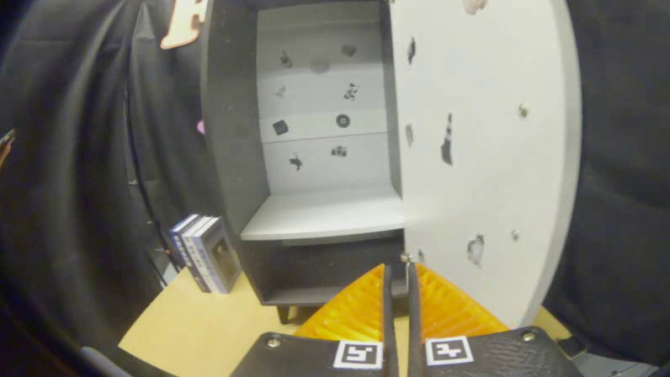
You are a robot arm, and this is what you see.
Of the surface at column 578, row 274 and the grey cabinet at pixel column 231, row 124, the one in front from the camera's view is the grey cabinet at pixel column 231, row 124.
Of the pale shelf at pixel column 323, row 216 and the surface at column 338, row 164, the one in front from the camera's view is the pale shelf at pixel column 323, row 216.
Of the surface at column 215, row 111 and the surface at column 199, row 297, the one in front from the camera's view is the surface at column 215, row 111.
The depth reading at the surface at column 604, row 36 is 15 in.
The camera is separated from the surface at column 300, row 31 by 25 in.
